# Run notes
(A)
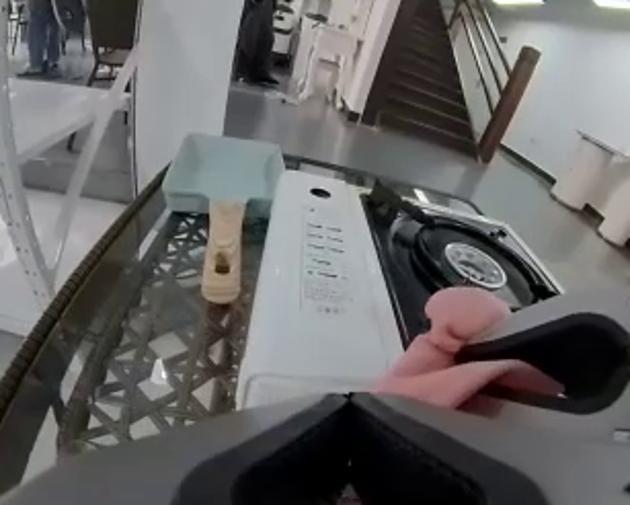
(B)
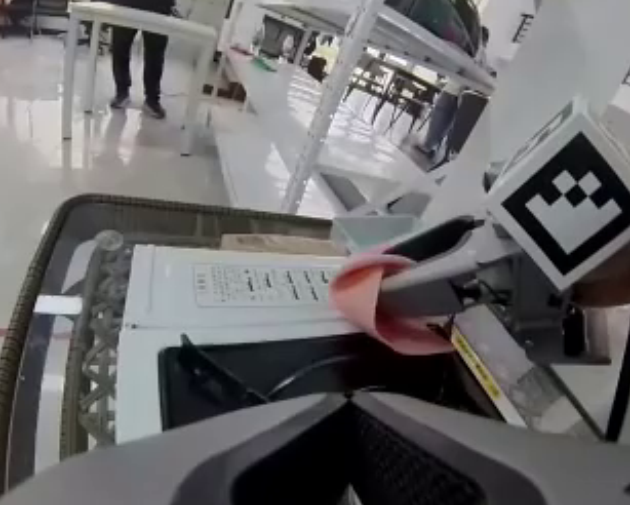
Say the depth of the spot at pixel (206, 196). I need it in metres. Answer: 1.64 m.
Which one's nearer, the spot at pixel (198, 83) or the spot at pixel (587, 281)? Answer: The spot at pixel (587, 281).
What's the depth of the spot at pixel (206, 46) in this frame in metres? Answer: 1.55 m.
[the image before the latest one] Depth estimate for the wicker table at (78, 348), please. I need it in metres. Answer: 0.22 m.
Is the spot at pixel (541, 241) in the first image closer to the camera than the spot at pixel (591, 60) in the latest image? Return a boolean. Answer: False
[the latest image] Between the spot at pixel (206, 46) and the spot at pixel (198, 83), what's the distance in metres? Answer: 0.25 m.
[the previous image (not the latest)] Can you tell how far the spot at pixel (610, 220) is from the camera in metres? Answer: 2.16 m.
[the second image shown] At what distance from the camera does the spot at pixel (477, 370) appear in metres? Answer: 0.23 m.
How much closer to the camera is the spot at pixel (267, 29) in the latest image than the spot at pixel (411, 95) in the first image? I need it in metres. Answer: 0.94 m.
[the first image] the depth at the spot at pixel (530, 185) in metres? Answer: 2.76 m.
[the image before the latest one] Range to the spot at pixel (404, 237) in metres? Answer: 0.29 m.
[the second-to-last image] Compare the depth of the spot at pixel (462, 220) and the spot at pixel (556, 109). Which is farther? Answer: The spot at pixel (556, 109).
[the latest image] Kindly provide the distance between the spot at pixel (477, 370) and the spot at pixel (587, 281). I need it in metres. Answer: 0.12 m.
